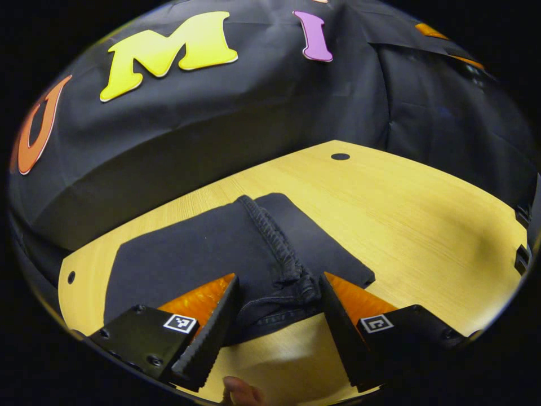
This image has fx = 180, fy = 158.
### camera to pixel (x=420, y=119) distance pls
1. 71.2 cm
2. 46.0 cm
2.

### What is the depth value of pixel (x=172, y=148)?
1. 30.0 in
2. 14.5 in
2.

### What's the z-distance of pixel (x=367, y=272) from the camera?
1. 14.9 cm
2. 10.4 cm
1.

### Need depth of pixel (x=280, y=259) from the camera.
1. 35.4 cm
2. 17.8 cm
2.

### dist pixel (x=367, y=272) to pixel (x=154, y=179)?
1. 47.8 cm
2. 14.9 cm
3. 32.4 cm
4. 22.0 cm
1.

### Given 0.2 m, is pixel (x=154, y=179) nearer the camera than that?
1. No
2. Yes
1.

